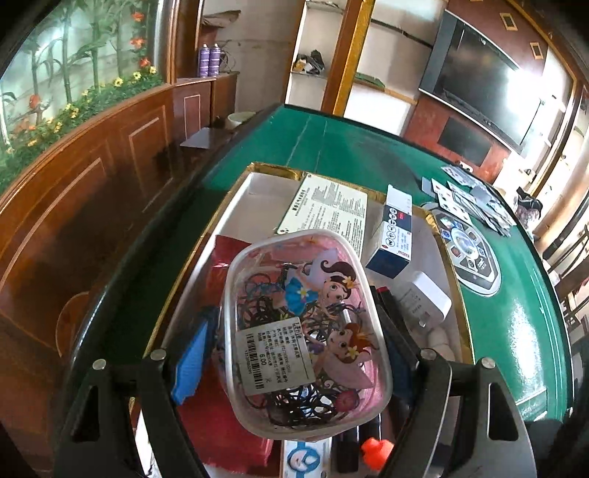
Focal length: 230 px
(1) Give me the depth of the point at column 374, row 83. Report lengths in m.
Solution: 1.149 m.
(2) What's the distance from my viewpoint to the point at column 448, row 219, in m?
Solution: 0.324 m.
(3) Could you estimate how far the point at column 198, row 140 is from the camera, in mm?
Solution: 937 mm.
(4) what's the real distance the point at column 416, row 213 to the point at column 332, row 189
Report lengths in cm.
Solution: 11.6 cm.
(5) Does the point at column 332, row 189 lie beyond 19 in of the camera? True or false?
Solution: False.
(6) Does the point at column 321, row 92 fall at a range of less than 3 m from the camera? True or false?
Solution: True.
